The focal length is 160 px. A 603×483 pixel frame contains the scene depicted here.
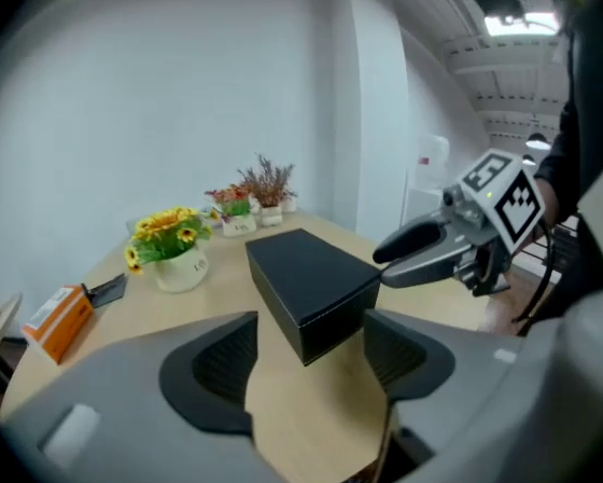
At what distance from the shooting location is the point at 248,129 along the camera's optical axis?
0.77 m

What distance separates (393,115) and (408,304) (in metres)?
1.21

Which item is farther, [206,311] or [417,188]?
[417,188]

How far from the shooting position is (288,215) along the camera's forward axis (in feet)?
2.64

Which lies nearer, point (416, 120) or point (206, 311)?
point (206, 311)

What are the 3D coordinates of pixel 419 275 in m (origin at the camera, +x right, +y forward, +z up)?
(0.111, 0.130, -0.033)

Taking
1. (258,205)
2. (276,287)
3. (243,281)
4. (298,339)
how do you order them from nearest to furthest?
(298,339), (276,287), (243,281), (258,205)

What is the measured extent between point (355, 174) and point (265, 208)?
627mm

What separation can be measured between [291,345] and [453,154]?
106.91 inches

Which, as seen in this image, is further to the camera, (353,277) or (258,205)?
(258,205)

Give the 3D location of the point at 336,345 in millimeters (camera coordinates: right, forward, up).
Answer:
(46, 199, -144)

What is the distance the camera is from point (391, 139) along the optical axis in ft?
2.91

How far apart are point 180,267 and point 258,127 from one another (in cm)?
86.0

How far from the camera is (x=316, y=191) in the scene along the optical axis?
1.10 meters

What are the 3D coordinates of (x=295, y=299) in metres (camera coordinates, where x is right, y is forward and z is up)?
(-0.007, 0.175, -0.064)

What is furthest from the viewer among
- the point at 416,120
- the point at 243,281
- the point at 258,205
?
the point at 416,120

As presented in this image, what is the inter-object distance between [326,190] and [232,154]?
67.0 cm

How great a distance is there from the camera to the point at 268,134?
0.83 m

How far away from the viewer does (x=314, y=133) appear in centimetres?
95.3

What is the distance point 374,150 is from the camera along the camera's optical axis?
870 mm

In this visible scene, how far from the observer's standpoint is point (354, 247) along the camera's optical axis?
0.46 m

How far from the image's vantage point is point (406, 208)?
4.105ft

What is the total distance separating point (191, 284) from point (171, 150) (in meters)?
0.76
